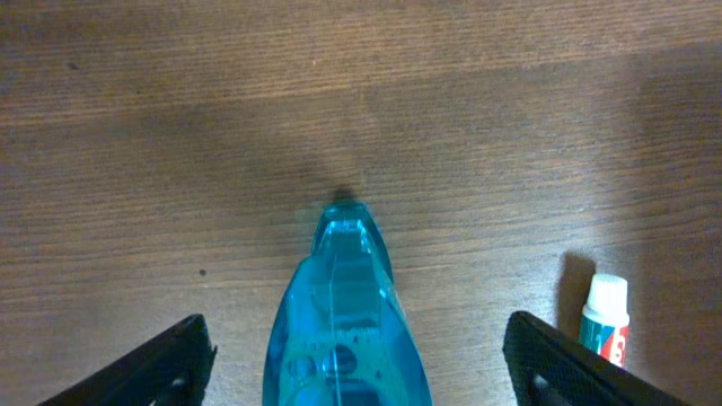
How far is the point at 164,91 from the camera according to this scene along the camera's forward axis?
193mm

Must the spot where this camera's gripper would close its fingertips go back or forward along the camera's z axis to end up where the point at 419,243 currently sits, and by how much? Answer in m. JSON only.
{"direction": "forward", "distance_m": 0.113}

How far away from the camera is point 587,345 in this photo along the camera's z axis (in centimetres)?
20.4

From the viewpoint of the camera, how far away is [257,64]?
19.2cm

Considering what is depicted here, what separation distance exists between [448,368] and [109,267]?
0.205 meters

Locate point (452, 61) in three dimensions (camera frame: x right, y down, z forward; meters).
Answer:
(0.048, -0.076, 0.194)

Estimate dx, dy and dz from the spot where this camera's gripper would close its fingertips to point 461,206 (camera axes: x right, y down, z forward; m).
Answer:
(0.057, -0.032, 0.110)

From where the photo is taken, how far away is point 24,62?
19.0 centimetres

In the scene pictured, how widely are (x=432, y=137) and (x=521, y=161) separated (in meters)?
0.052

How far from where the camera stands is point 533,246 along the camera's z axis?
0.209 metres

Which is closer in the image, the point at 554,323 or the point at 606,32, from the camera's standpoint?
the point at 606,32

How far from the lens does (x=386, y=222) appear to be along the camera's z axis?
20.6 cm

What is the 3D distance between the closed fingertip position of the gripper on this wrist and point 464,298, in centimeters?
13.4

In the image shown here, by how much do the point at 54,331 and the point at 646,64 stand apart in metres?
0.365

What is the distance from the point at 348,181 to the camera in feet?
0.662

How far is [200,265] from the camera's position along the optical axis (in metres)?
0.207

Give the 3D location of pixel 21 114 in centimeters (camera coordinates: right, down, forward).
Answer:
(-18.2, -4.8, 19.4)

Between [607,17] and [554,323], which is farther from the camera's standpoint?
[554,323]

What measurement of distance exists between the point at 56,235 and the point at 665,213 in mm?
345

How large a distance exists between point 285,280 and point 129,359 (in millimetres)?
141

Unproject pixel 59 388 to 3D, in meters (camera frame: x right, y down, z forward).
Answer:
(-0.180, 0.110, 0.215)

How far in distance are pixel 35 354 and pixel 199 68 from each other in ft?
0.630

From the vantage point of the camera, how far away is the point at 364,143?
0.199 meters

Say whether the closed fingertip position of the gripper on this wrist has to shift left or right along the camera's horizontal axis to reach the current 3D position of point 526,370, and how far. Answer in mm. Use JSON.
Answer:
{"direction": "right", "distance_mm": 39}
